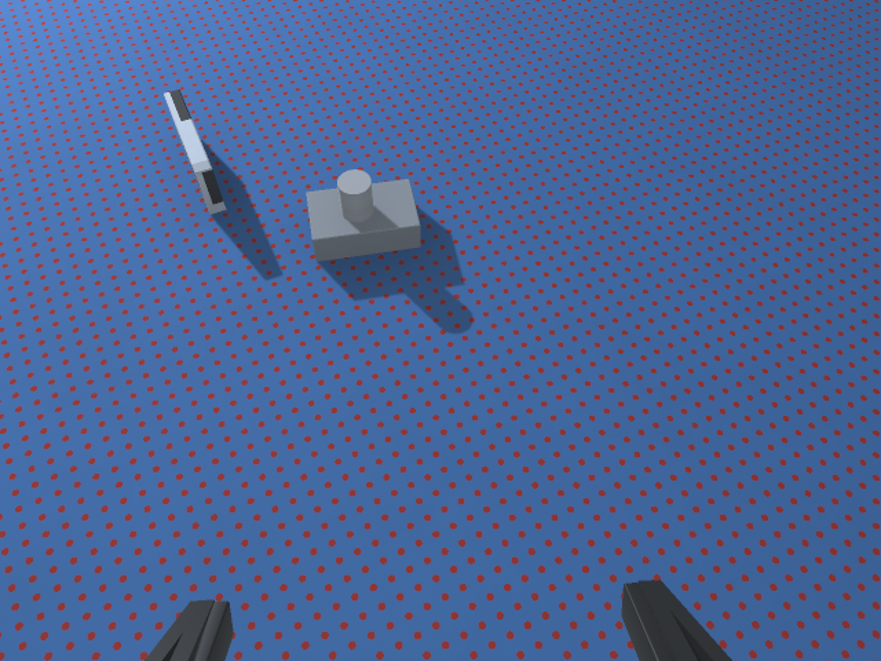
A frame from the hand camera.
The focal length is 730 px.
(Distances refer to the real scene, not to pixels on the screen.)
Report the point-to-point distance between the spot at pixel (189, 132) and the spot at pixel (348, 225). 12 centimetres.
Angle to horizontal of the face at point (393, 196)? 0 deg.
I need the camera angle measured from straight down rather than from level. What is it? 33 deg.
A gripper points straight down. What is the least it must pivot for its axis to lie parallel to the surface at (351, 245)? 0 deg.
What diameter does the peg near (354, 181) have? 2 centimetres.
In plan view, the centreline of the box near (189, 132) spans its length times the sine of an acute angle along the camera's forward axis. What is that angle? 65 deg.
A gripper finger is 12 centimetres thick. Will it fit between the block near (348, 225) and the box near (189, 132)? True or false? False.
